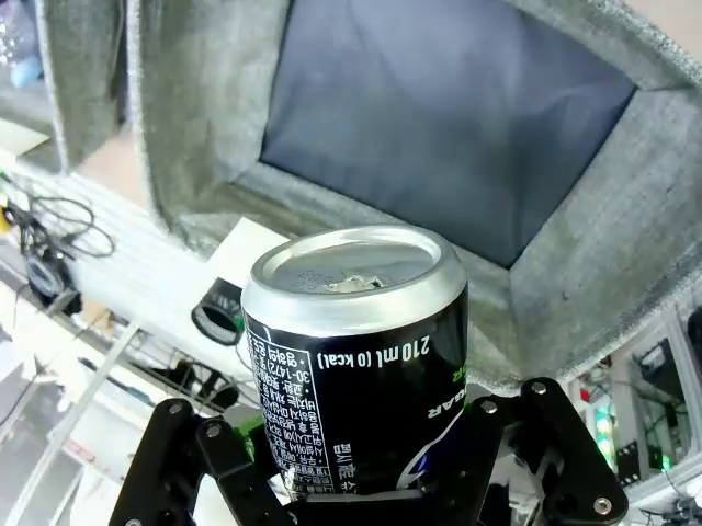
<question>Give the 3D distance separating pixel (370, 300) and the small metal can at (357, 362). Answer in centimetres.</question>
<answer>Straight line: 1.4 centimetres.</answer>
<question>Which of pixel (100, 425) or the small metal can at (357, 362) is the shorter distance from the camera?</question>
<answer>It looks like the small metal can at (357, 362) is nearer.</answer>
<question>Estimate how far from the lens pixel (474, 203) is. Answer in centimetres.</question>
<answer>Approximately 25.8 centimetres.</answer>
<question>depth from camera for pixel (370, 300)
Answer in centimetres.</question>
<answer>I'd say 8.8 centimetres.</answer>
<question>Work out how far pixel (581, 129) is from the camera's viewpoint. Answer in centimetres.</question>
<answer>Somewhere near 20.1 centimetres.</answer>
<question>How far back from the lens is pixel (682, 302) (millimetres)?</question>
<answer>Its depth is about 1066 millimetres.</answer>
